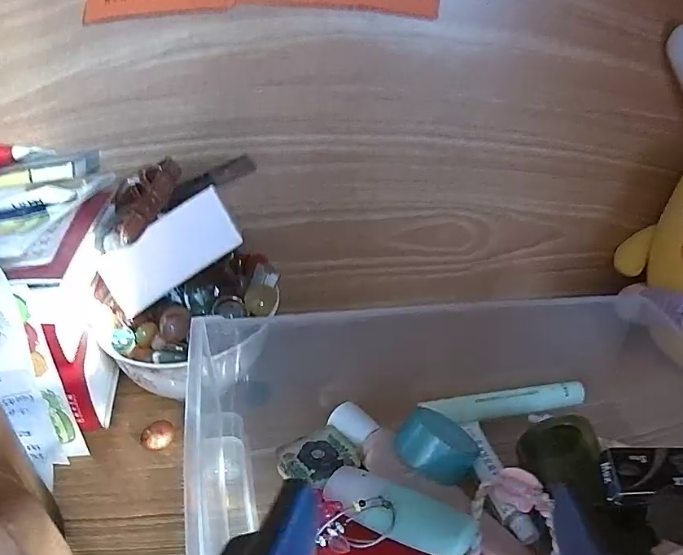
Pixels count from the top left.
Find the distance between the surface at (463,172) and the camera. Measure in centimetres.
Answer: 33.2 cm
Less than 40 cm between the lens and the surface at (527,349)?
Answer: yes
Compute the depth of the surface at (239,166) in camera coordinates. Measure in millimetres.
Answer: 272 mm
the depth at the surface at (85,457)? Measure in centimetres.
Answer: 24.2 cm
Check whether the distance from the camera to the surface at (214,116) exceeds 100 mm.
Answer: yes
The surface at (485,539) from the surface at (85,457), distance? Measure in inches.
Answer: 8.5 in
